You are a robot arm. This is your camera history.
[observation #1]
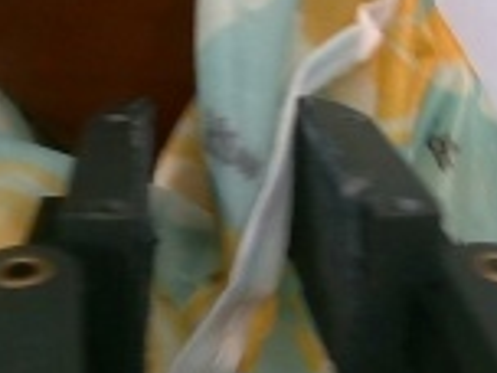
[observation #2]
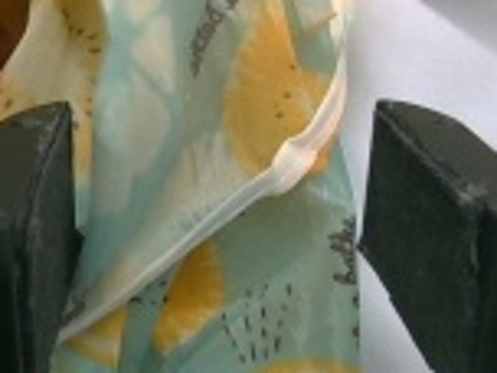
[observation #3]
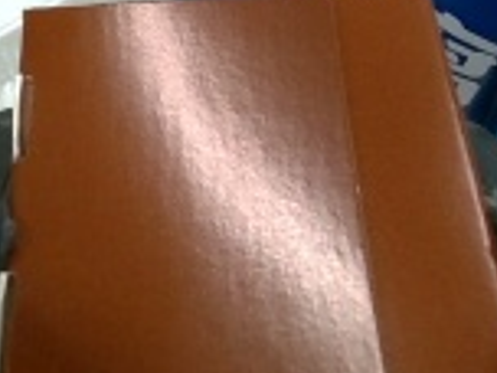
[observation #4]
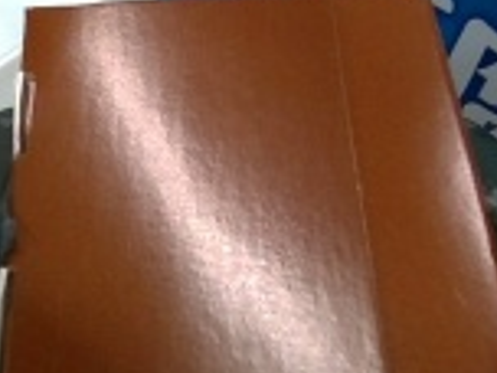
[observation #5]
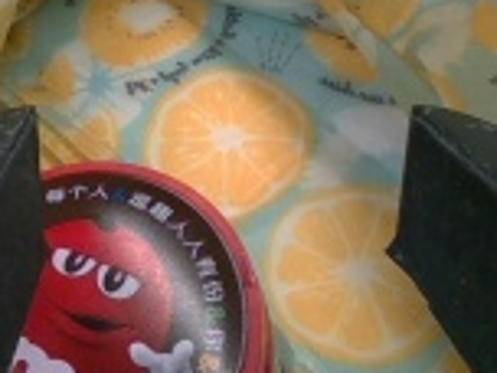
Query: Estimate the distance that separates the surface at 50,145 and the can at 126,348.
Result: Approximately 12.1 cm.
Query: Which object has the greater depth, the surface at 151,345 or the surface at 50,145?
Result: The surface at 50,145.
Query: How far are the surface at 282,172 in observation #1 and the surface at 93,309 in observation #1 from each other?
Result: Approximately 3.0 cm.
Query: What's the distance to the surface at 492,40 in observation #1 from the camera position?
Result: Approximately 19.4 cm.
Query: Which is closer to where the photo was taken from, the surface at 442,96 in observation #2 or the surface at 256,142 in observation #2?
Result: The surface at 256,142 in observation #2.
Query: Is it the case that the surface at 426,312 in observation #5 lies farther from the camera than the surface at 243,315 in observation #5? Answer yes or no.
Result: Yes.
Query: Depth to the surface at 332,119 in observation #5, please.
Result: Approximately 21.9 cm.
